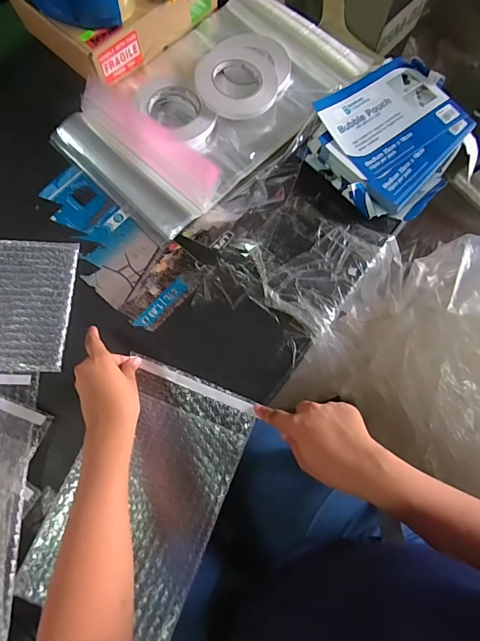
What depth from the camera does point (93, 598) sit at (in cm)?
30.3

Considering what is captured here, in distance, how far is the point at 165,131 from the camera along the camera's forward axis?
0.58 metres

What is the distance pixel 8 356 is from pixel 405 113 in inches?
26.52

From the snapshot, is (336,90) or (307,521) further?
(336,90)

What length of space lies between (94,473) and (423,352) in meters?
0.50

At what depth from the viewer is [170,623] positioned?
43.6 cm

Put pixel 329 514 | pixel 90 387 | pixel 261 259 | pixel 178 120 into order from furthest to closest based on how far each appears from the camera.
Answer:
pixel 178 120 → pixel 261 259 → pixel 329 514 → pixel 90 387

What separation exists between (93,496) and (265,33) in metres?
0.74

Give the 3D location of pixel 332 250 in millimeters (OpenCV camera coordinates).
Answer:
(134, -100, 570)

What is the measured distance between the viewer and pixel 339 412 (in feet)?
1.34

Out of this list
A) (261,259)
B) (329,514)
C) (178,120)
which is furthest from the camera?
(178,120)

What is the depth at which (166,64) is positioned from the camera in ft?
2.16

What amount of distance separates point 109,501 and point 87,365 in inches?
5.80

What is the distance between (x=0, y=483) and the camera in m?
0.46

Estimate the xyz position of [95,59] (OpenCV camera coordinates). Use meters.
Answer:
(-0.213, -0.384, 0.581)

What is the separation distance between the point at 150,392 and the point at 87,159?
1.216 ft

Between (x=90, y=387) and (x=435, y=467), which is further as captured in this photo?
(x=435, y=467)

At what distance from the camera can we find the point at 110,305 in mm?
545

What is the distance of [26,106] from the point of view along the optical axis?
0.65m

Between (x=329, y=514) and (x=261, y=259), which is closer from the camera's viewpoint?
(x=329, y=514)

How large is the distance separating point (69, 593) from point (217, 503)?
0.20 meters

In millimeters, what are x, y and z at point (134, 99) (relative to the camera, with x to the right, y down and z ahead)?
(-160, -335, 599)

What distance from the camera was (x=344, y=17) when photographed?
42.42 inches
